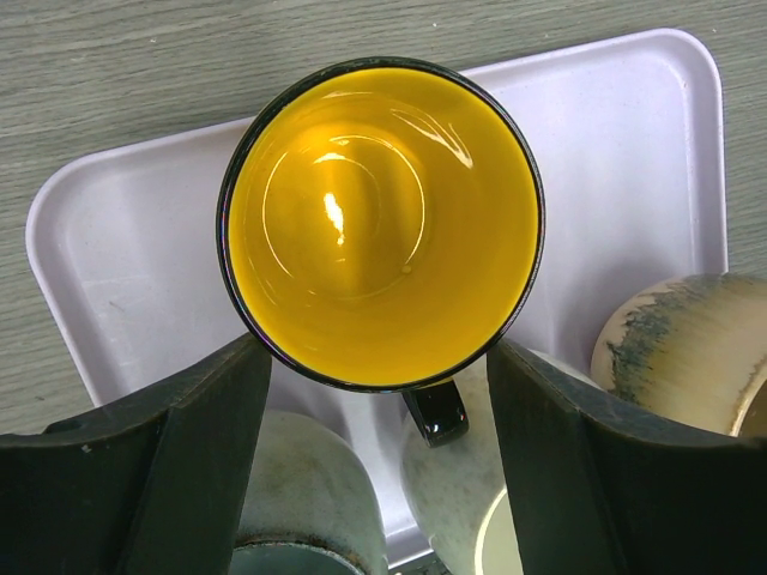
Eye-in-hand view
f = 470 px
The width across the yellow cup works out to 8 centimeters.
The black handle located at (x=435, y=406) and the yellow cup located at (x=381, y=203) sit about 8 centimeters from each other.
